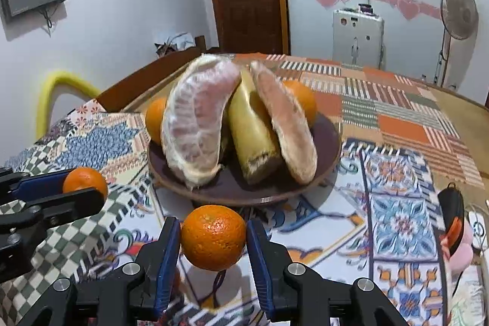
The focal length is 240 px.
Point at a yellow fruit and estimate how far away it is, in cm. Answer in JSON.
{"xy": [155, 111], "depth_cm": 22.7}
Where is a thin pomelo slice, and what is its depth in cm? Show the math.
Pixel: (191, 128)
Opposite edges: (163, 113), (222, 126)
Apparent size = √((222 - 163)² + (126 - 113)²) = 60 px
Real size ≈ 5.0 cm
Depth = focal length · real size / apparent size = 240 · 5.0 / 60 = 20.0 cm
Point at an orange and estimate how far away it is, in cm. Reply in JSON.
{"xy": [212, 239], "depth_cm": 11.0}
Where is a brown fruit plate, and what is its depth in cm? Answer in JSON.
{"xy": [229, 189], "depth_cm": 18.9}
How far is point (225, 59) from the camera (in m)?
0.195
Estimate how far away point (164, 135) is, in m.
0.192
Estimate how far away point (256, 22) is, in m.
2.246
